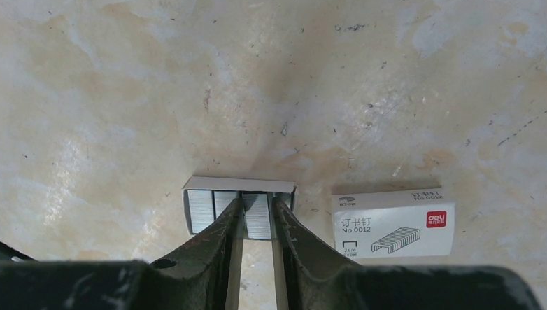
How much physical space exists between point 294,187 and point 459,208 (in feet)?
0.274

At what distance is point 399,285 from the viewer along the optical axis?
0.033 metres

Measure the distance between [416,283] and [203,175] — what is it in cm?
13.7

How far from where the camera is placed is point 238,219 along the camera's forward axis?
10.9cm

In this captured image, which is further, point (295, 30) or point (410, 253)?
point (410, 253)

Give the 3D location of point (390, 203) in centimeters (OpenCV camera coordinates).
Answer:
(5.4, 2.3, 14.2)

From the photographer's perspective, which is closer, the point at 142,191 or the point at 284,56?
the point at 284,56

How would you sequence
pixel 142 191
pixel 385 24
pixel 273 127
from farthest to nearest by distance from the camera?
1. pixel 142 191
2. pixel 273 127
3. pixel 385 24

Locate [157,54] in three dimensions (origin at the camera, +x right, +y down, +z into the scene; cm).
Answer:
(-5.3, -4.6, 13.6)

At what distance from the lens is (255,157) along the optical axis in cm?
15.2

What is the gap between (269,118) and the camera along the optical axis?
14.3 cm

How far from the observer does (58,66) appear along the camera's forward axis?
0.466ft

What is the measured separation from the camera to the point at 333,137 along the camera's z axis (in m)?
0.144

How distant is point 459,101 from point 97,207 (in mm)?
197

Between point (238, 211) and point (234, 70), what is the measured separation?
0.062 m

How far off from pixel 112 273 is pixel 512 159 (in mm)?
168

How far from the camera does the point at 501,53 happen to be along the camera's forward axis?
0.123 metres

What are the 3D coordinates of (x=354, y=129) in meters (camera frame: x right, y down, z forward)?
(0.038, -0.012, 0.142)

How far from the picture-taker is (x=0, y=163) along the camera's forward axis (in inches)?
6.65

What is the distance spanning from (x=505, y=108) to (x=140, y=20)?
0.533 ft

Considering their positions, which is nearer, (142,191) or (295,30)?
(295,30)

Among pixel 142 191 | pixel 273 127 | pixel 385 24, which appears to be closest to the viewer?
pixel 385 24

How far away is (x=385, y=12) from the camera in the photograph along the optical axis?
0.121 meters
